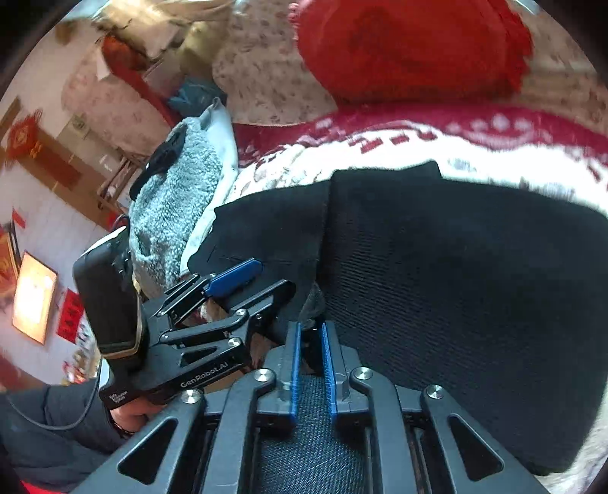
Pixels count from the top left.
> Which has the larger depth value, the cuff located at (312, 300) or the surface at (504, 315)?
cuff located at (312, 300)
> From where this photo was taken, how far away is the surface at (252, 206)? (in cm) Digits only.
25.7
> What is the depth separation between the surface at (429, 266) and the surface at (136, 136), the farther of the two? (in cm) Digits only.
92.8
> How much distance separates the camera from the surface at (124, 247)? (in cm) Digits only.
12.4
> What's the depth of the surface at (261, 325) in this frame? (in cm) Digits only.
16.2
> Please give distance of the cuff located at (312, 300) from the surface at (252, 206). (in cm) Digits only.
15.3
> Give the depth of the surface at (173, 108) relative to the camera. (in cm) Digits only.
74.3
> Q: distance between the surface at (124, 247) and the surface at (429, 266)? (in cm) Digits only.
18.9
